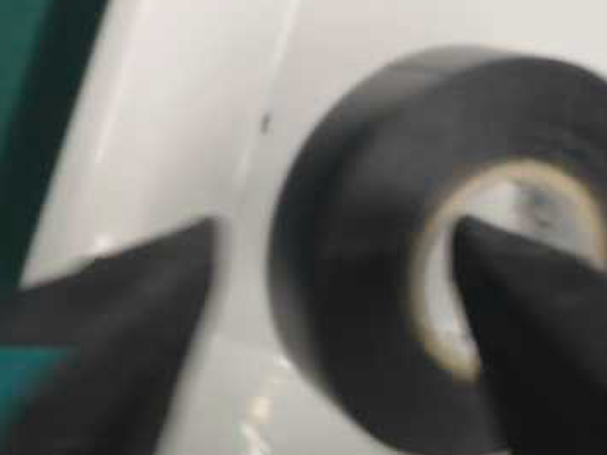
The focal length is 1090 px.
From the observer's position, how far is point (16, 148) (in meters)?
0.245

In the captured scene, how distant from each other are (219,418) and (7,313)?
4.31 inches

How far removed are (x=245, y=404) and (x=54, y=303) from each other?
11.4 cm

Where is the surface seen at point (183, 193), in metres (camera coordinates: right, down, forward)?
(-0.026, -0.007, 0.237)

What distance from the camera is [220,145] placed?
24.0 centimetres

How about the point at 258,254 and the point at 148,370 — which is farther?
the point at 258,254

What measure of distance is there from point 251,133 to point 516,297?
0.384 feet

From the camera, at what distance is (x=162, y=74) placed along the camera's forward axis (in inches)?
8.81

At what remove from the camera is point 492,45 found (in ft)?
0.770

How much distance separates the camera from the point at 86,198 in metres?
0.221

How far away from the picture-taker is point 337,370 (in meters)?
0.159

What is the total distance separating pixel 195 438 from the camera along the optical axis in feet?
0.682

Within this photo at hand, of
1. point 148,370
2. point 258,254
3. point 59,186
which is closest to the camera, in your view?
point 148,370

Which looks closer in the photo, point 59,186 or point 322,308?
point 322,308

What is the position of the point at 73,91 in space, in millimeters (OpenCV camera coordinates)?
(-51, -30, 243)

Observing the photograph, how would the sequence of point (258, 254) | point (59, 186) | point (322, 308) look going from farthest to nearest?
point (258, 254) > point (59, 186) > point (322, 308)

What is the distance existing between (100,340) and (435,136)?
6.1 cm

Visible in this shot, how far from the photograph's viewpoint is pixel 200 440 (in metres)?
0.208

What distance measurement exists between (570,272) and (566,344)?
0.58 inches

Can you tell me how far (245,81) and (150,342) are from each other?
0.371 feet

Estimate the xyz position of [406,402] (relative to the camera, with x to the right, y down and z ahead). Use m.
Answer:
(0.015, 0.026, 0.161)

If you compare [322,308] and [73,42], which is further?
[73,42]

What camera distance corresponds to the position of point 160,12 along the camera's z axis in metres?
0.219
